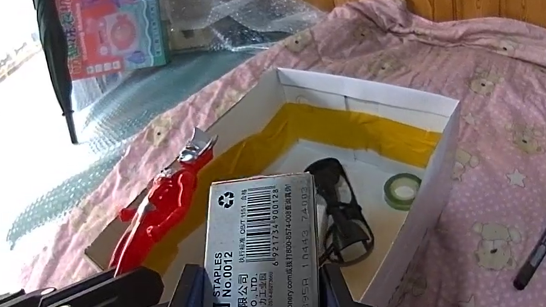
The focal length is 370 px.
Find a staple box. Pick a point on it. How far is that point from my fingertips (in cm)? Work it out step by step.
Where the fingertips would meet: pixel (260, 280), depth ≈ 12.9 cm
Staple box: pixel (263, 280), depth ≈ 11.1 cm
Forward = object depth - fingertip depth = 11.1 - 12.9 = -1.8 cm
Right of the fingertips ≈ 0.1 cm
Down from the fingertips ≈ -0.5 cm
Distance = sqrt(forward^2 + right^2 + down^2) = sqrt((-1.8)^2 + 0.1^2 + (-0.5)^2) = 1.9 cm
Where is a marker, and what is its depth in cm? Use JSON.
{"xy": [543, 243], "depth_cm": 28.9}
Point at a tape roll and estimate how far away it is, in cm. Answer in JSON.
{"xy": [403, 187], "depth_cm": 40.0}
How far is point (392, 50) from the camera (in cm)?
61.2
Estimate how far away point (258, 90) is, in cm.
42.2
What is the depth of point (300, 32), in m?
0.66
